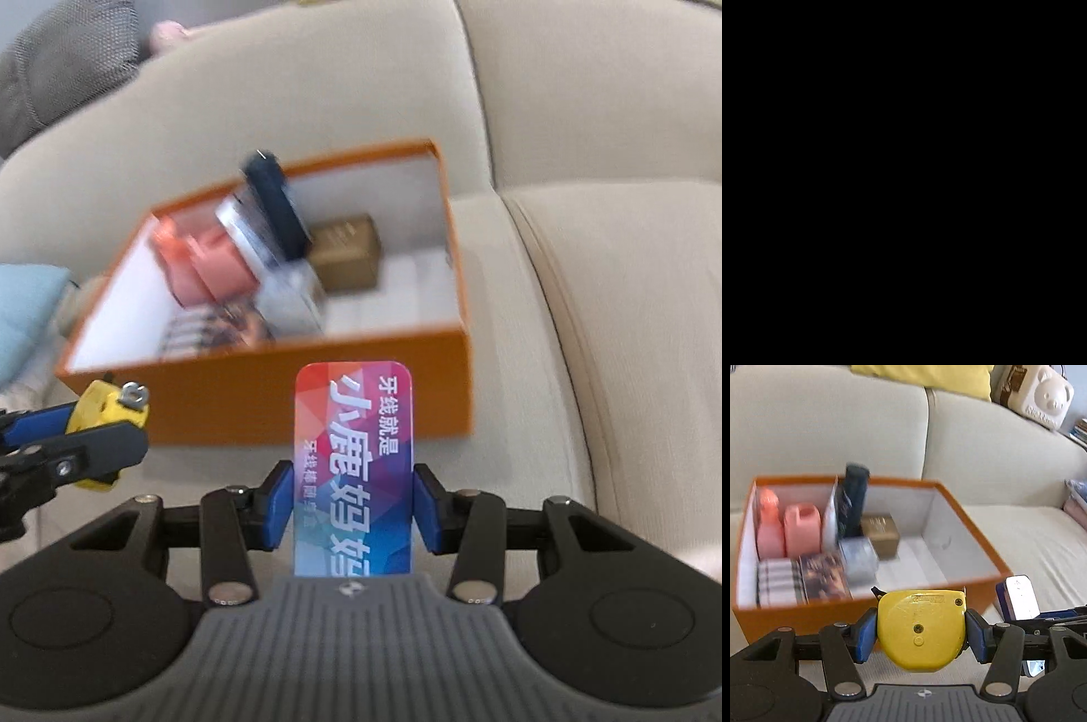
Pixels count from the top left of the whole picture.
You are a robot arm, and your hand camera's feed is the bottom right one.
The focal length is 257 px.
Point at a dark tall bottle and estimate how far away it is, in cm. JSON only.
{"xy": [854, 495], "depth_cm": 32.1}
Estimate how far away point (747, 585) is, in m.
0.201
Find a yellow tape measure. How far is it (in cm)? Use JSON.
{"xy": [921, 627], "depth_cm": 12.0}
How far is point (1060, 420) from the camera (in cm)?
76.7
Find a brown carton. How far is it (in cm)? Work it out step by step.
Position in the image: (882, 533)
Edge pixels: (872, 515), (892, 558)
Size in pixels = √((892 - 872)² + (558 - 515)²) = 47 px
Actual size ≈ 7.3 cm
Distance = focal length · actual size / size in pixels = 257 · 7.3 / 47 = 39.9 cm
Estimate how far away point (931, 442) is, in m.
0.560
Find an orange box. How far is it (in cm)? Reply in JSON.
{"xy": [792, 618], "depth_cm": 17.8}
